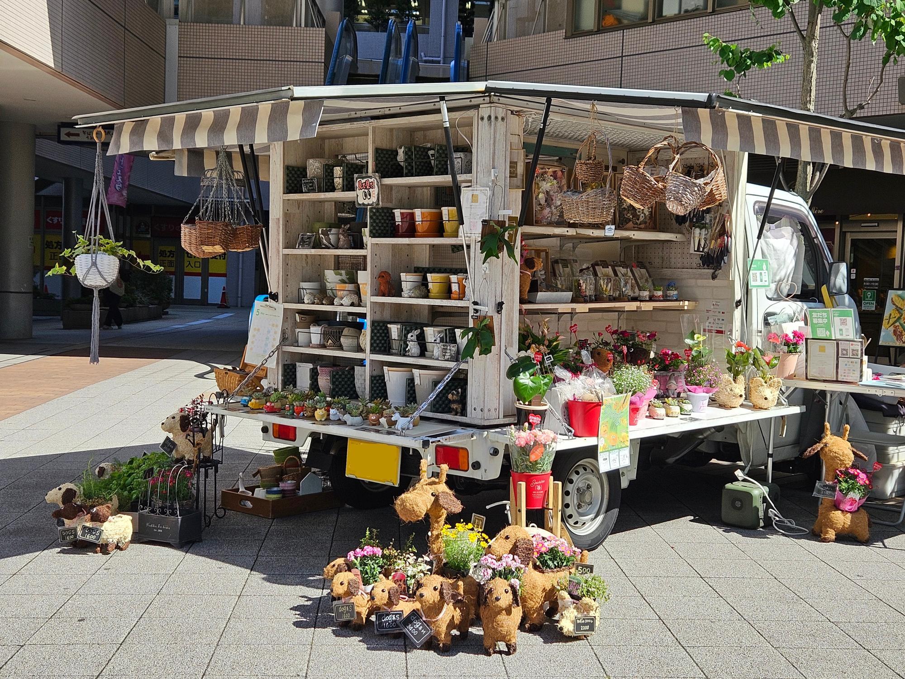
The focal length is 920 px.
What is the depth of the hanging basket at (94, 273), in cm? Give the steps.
Endpoints: (74, 267), (119, 267)
Real size ≈ 32.9 cm
Size in the image = 119 - 74 = 45 px
Distance from the camera = focal length * real size / size in the image = 920 * 32.9 / 45 = 672.6 cm
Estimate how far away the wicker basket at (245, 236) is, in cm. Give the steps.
Endpoints: (228, 239), (259, 239)
Real size ≈ 23.3 cm
Size in the image = 259 - 228 = 31 px
Distance from the camera = focal length * real size / size in the image = 920 * 23.3 / 31 = 691.5 cm
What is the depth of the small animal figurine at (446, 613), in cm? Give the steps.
Endpoints: (442, 576), (442, 652)
Real size ≈ 36.6 cm
Size in the image = 652 - 576 = 76 px
Distance from the camera = focal length * real size / size in the image = 920 * 36.6 / 76 = 443.1 cm
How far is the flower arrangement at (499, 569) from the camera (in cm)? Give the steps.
Endpoints: (472, 569), (526, 569)
Real size ≈ 26.5 cm
Size in the image = 526 - 472 = 54 px
Distance from the camera = focal length * real size / size in the image = 920 * 26.5 / 54 = 451.5 cm
